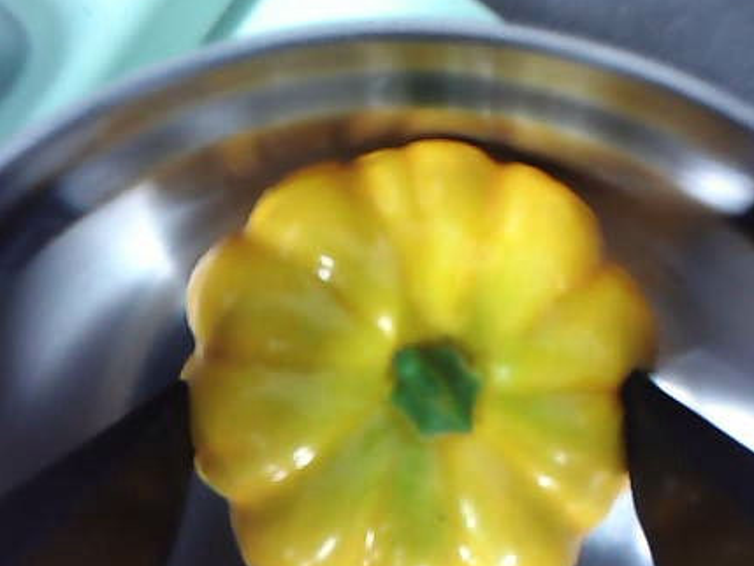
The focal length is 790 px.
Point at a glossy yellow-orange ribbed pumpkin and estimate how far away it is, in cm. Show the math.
Pixel: (417, 498)
Opposite edges: (193, 418), (649, 353)
Apparent size = √((649 - 193)² + (418 - 353)²) = 461 px
Actual size ≈ 7.0 cm
Depth = focal length × actual size / apparent size = 790 × 7.0 / 461 = 12.0 cm
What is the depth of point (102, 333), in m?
0.146
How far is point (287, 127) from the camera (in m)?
0.127
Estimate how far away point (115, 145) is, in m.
0.119
